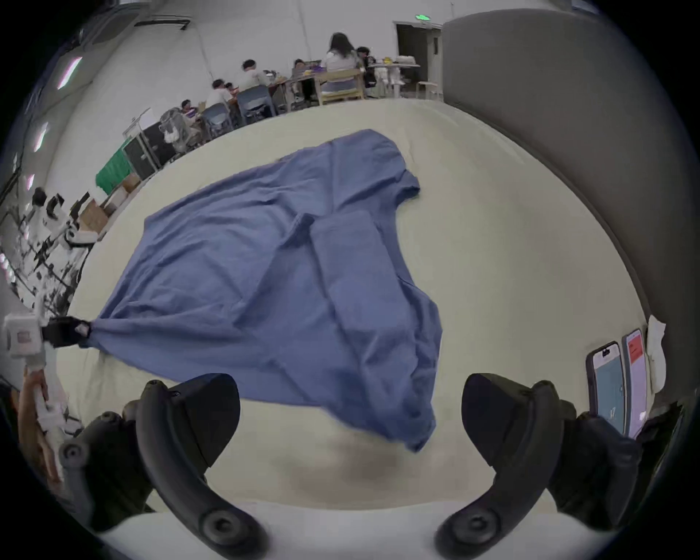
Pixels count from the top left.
Pixel x=169, y=329 lies at roughly 18.3 cm from the camera.
For pixel x=183, y=246 versus pixel x=254, y=116, closer to the camera is pixel x=183, y=246.
Of the pair pixel x=495, y=311 and pixel x=197, y=165, the one farther out is pixel x=197, y=165.
The range from the camera to pixel x=284, y=346 is 18.3 cm.
